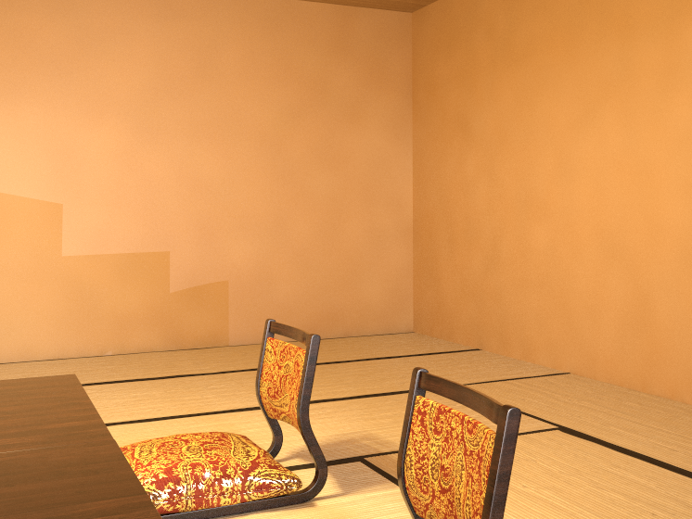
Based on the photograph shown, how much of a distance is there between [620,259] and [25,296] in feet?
12.1

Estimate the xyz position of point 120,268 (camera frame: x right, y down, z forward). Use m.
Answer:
(-1.52, 0.06, 5.62)

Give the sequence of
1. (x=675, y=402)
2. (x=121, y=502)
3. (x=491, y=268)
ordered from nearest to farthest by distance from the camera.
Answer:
(x=121, y=502)
(x=675, y=402)
(x=491, y=268)

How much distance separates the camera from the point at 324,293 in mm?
6216

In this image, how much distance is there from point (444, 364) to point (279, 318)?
151cm

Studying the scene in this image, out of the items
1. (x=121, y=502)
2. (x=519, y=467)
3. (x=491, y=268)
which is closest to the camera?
(x=121, y=502)

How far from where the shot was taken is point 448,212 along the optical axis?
5.98 meters

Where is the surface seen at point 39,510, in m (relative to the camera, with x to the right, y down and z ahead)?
(-0.60, 0.49, 1.62)

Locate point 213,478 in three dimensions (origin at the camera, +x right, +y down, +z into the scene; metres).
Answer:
(-0.40, 0.67, 2.51)

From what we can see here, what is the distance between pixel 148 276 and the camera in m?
5.70

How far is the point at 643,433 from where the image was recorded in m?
3.42

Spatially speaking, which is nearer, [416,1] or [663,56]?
[663,56]

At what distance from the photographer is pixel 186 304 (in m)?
5.81

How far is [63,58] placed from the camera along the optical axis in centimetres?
542

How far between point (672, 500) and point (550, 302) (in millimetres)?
2366

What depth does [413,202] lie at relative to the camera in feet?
21.2

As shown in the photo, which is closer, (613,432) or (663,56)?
(613,432)

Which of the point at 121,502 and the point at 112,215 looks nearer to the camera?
the point at 121,502

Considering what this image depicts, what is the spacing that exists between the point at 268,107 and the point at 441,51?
1.32 meters

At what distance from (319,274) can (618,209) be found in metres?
2.51

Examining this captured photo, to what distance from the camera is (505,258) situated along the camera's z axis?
5334mm

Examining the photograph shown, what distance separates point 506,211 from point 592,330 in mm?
1083

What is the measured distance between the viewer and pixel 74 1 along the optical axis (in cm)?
543
